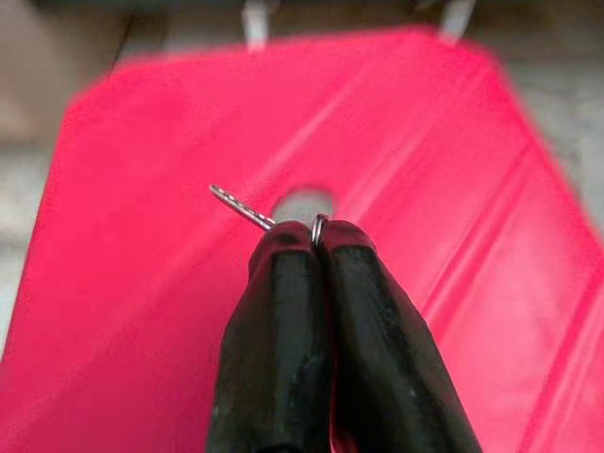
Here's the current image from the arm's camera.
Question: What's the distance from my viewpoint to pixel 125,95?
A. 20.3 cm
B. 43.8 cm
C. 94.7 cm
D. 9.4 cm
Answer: A

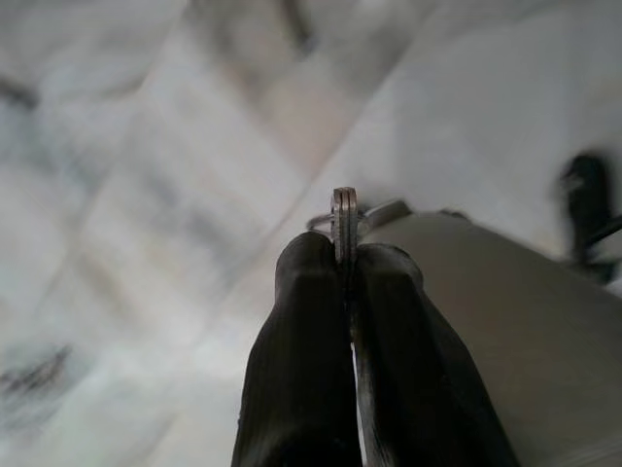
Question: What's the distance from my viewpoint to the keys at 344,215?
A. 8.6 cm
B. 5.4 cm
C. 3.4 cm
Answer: A

